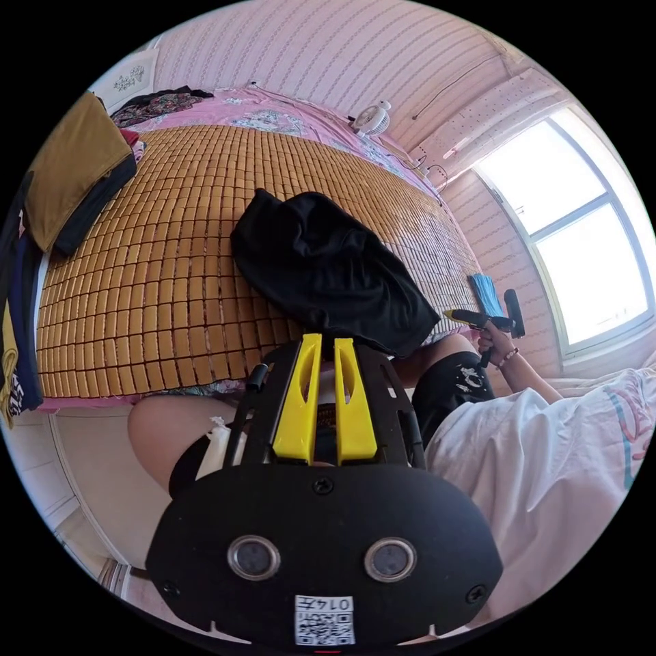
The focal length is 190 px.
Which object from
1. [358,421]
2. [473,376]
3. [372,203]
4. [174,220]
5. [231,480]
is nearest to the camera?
[231,480]

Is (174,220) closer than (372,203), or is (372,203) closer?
(174,220)

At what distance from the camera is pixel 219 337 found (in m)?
0.267

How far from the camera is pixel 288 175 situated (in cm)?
44.1

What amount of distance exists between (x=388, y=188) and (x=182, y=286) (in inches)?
35.71

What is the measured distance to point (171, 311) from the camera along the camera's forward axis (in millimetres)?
239

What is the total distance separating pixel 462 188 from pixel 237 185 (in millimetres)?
2200

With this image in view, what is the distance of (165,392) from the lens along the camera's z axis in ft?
0.722

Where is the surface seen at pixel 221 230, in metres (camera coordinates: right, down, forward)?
(-0.212, -0.203, 0.306)

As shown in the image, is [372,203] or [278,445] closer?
[278,445]

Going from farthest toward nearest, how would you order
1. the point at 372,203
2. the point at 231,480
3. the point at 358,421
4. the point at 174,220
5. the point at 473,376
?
the point at 372,203
the point at 473,376
the point at 174,220
the point at 358,421
the point at 231,480

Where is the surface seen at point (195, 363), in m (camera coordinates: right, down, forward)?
(-0.202, 0.041, 0.243)

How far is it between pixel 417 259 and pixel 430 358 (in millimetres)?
345

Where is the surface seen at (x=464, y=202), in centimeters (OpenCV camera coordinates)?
(136.8, -135.9, 140.7)

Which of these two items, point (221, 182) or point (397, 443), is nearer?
point (397, 443)

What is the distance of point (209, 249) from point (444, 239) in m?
1.048

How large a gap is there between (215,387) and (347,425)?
0.911 ft

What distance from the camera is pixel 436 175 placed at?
54.48 inches

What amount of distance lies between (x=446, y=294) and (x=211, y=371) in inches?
30.17

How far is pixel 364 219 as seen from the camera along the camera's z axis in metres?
0.537

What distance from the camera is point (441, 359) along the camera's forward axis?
0.530 metres

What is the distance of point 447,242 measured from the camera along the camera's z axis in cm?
85.2

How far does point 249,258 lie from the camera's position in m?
0.307
